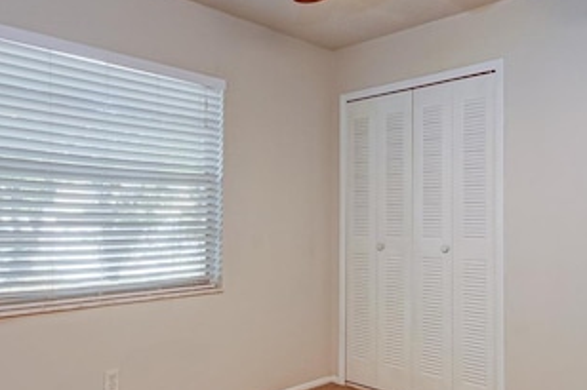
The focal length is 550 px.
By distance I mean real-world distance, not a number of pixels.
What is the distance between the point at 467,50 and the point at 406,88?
1.59ft

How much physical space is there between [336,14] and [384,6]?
0.30 m

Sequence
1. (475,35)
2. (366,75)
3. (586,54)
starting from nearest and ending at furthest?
(586,54)
(475,35)
(366,75)

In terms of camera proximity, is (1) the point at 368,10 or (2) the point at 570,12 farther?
(1) the point at 368,10

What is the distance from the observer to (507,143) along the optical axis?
2968 mm

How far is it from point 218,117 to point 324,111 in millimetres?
912

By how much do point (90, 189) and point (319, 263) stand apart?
1650 millimetres

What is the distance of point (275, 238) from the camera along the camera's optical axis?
3.65 m

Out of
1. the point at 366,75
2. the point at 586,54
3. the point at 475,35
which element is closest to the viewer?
the point at 586,54

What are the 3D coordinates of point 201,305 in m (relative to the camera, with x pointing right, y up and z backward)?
(-0.52, -0.65, -3.26)

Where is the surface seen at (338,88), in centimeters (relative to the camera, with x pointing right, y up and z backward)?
(35, 78, -403)

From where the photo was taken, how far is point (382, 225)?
3669mm

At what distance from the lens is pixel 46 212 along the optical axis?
275 cm

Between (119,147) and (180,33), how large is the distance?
760 millimetres

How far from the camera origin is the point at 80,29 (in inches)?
114

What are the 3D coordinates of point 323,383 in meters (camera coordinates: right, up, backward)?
(0.22, -1.34, -3.84)

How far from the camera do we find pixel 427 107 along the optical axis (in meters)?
3.41

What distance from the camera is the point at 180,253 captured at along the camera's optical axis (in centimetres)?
321

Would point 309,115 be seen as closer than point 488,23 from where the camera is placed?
No

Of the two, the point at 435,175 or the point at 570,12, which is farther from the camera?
the point at 435,175

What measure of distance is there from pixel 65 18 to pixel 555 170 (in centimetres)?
258

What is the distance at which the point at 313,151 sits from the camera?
12.7ft

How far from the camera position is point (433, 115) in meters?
3.37
